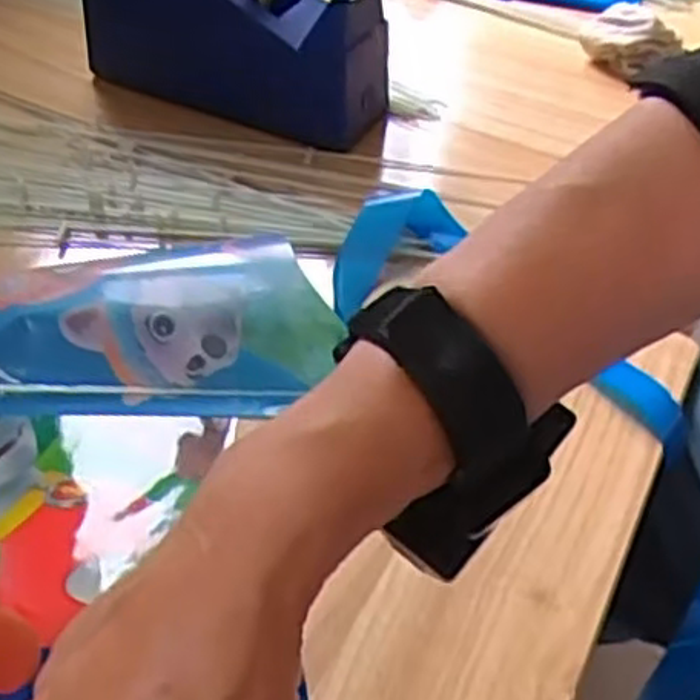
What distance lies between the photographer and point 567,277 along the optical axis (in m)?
0.26

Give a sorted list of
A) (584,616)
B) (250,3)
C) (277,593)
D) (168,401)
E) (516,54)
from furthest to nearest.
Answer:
(516,54)
(250,3)
(168,401)
(584,616)
(277,593)

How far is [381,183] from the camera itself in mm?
592

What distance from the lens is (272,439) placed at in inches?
10.13

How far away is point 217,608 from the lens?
0.24 m

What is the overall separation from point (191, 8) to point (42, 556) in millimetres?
366

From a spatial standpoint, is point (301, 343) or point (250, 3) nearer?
point (301, 343)

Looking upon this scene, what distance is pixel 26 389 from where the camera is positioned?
46.1cm

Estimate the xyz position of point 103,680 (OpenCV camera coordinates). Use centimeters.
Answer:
(-6.4, 8.5, 25.4)

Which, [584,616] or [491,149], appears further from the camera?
[491,149]

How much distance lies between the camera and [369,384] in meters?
0.26

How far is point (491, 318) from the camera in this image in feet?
0.85

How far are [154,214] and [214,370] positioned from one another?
132 mm

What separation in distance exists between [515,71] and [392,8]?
14.7cm

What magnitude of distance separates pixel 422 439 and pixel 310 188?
0.36 m

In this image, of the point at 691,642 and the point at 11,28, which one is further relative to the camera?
the point at 11,28

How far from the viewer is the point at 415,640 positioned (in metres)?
0.38

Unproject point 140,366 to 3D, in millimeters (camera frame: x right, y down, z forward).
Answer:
(-101, 8, 473)

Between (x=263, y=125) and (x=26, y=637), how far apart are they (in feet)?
1.20

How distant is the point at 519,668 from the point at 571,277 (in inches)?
7.20

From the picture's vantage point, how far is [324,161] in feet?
2.00

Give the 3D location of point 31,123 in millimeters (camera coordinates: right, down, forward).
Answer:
(-210, -149, 640)

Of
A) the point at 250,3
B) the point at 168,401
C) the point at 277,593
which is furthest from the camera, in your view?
the point at 250,3
